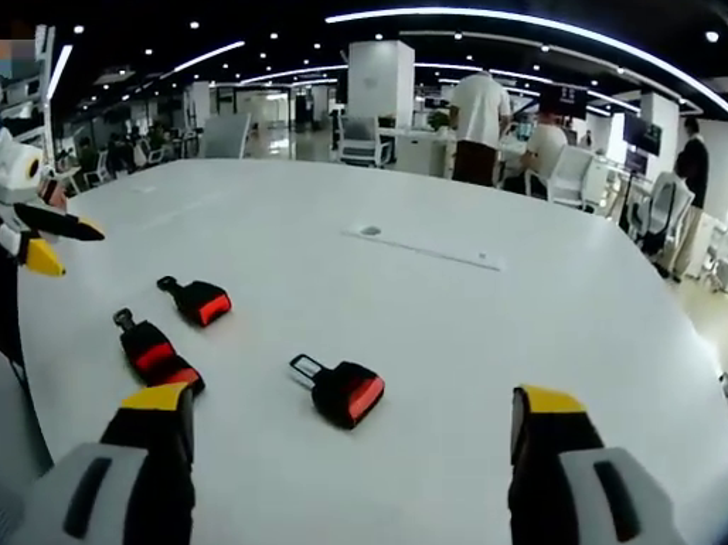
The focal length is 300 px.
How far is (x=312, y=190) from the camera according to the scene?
832 millimetres

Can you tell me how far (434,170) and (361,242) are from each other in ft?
9.524

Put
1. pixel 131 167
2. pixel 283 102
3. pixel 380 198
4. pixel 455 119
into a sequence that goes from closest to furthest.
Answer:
1. pixel 380 198
2. pixel 455 119
3. pixel 131 167
4. pixel 283 102

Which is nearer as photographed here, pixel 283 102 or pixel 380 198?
pixel 380 198

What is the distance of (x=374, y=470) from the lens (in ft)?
0.630

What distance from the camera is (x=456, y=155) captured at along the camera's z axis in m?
2.489

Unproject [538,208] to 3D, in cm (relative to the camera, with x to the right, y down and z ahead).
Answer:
(55.5, -19.1, 81.1)

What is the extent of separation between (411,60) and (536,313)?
5709 millimetres

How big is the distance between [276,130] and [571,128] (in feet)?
17.614

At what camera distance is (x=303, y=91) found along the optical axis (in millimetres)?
5628

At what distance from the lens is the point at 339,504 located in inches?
6.51

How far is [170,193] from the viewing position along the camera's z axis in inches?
33.59

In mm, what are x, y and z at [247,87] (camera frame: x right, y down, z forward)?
(-2650, -4308, 5578)

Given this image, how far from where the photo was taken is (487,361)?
0.293 meters

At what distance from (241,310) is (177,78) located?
770.9 cm

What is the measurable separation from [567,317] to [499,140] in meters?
2.437

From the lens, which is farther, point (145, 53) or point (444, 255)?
point (145, 53)

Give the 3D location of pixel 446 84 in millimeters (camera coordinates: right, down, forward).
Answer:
(1938, -4147, 5529)

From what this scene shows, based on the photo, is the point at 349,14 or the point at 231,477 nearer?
the point at 231,477

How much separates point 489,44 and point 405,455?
241.06 inches

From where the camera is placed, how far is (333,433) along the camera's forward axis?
0.720 ft

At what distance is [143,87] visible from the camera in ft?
14.304

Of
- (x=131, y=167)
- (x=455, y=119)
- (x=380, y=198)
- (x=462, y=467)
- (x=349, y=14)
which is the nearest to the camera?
(x=462, y=467)
